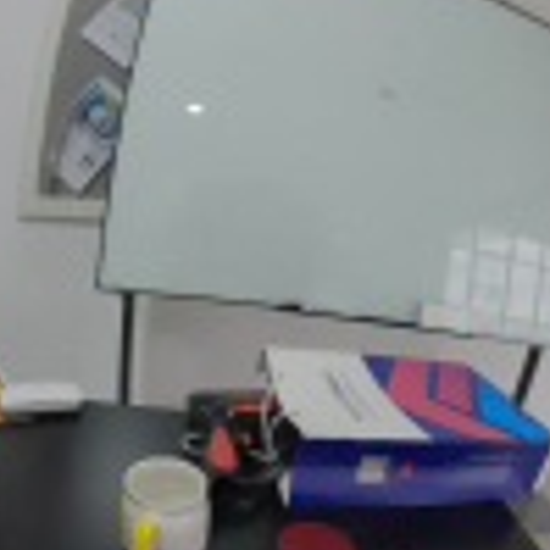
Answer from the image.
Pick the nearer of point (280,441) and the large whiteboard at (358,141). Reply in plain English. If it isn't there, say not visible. Point (280,441) is in front.
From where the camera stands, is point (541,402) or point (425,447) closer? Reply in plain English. Point (425,447) is closest.
